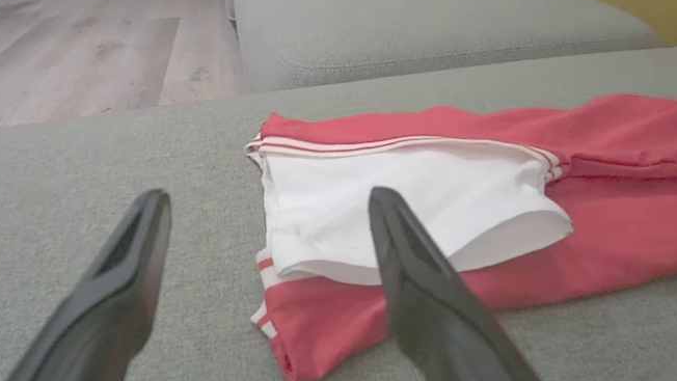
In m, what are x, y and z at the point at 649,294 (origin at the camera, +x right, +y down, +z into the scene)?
(0.132, 0.044, 0.236)

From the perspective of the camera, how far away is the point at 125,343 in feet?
0.248

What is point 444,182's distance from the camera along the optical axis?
252 millimetres

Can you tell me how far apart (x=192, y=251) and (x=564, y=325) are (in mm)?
170

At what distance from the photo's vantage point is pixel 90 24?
218.9 centimetres

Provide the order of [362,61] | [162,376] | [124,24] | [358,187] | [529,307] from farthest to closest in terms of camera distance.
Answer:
[124,24] → [362,61] → [358,187] → [529,307] → [162,376]

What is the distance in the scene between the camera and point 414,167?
264 millimetres

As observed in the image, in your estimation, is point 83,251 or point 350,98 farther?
point 350,98

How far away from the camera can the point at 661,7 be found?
775 mm

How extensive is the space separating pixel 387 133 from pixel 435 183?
0.199 feet

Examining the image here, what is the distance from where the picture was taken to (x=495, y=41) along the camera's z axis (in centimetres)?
67.4

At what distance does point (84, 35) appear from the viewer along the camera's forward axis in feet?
6.565

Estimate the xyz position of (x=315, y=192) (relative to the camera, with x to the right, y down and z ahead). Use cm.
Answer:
(-1.2, 0.1, 26.6)

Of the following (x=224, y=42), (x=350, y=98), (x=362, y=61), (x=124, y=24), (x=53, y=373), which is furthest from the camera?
(x=124, y=24)

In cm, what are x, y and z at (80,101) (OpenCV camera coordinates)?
(-76.4, -26.5, 140.4)

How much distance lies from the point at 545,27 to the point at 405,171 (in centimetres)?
54.1

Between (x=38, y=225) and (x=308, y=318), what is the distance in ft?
0.583

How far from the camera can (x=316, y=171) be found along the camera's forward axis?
27.9cm

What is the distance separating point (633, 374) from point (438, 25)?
0.568 meters

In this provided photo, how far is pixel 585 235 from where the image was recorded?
0.245m

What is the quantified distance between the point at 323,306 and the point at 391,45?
51.4 cm

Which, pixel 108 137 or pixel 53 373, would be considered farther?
pixel 108 137

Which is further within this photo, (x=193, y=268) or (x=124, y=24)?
(x=124, y=24)
